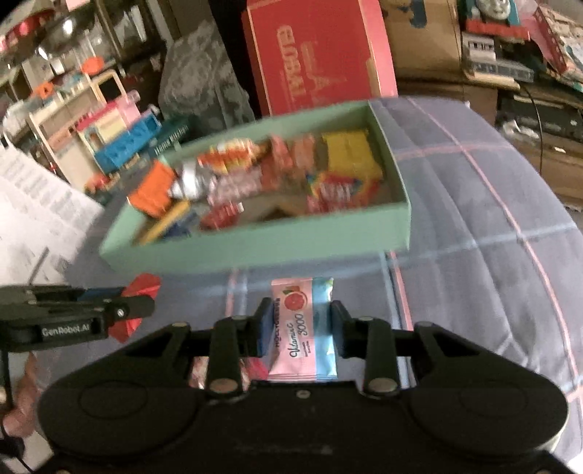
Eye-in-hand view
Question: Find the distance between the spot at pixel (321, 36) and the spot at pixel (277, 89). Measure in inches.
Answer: I get 6.9 in.

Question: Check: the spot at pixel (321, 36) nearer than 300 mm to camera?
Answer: No.

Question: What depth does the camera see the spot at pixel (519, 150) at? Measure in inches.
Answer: Maybe 22.9 in.

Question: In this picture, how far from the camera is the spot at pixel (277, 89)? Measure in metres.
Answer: The depth is 0.596 m.

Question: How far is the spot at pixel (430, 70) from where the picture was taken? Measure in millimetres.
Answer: I'd estimate 557 mm.

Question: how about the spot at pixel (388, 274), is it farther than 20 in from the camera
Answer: No.

